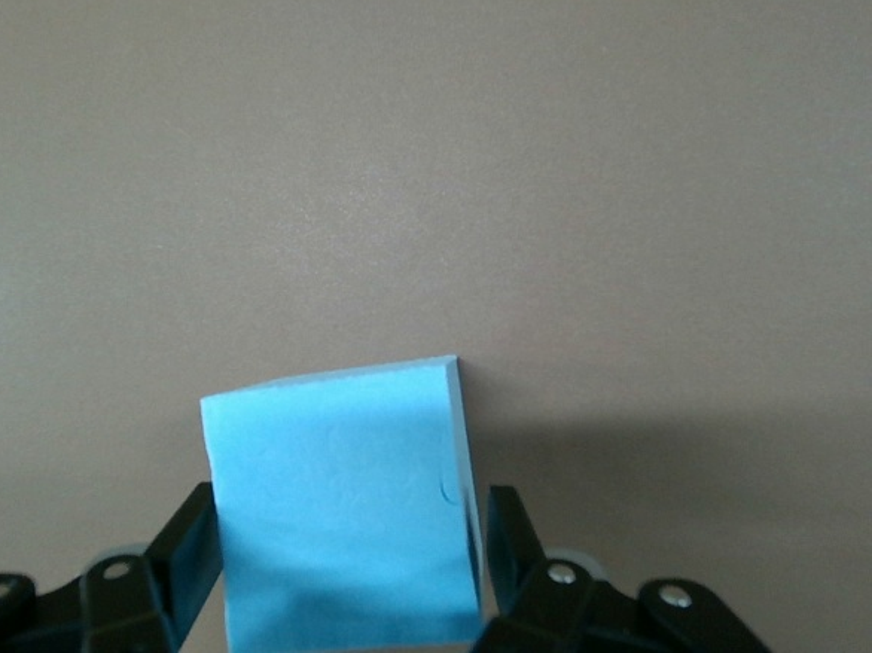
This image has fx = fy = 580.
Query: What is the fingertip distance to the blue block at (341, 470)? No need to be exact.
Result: 4 centimetres
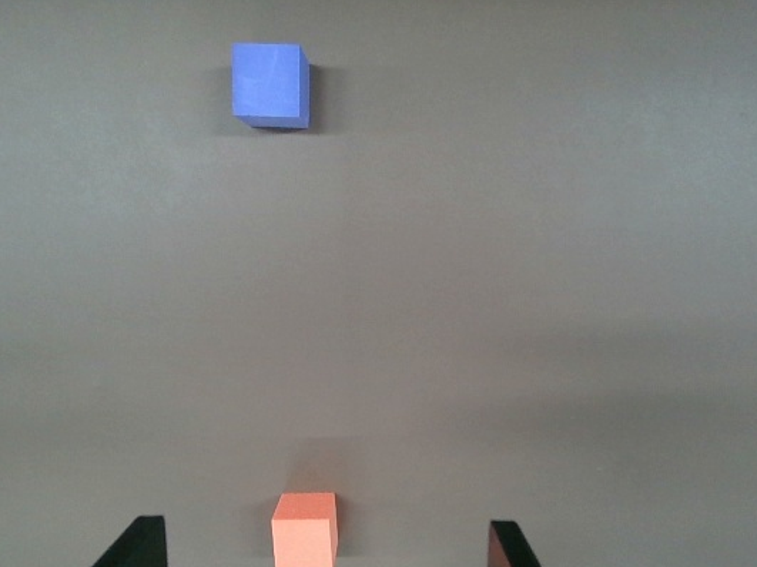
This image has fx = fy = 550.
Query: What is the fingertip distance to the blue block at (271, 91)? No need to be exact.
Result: 42 centimetres
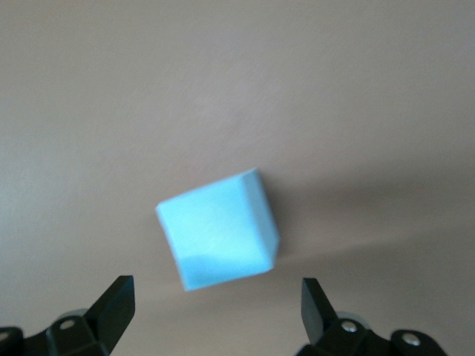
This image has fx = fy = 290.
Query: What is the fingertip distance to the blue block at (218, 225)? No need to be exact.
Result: 3 centimetres
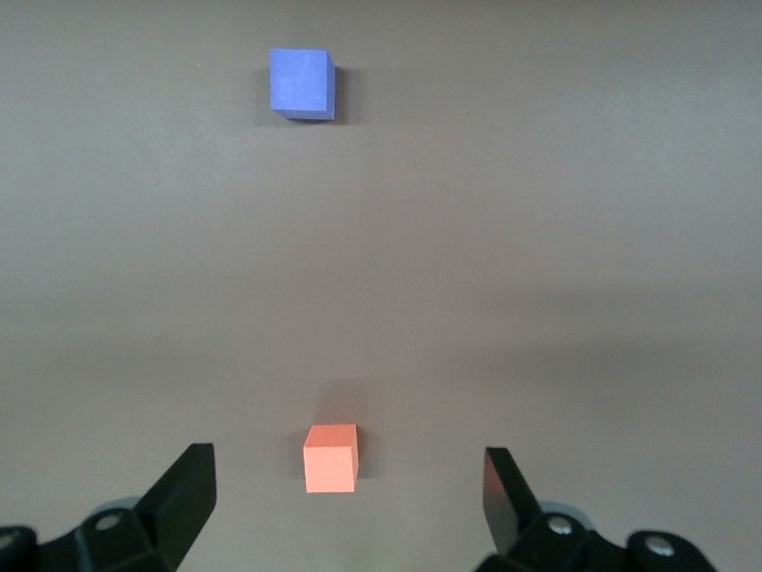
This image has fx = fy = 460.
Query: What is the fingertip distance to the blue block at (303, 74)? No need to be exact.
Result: 43 centimetres
